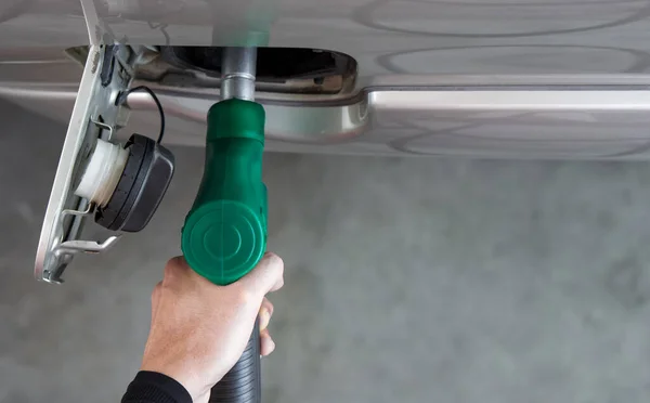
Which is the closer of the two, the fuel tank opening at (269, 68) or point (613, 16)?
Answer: point (613, 16)
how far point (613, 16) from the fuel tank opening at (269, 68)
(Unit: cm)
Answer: 26.9 cm
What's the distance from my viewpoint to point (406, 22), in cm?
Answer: 54.7 cm
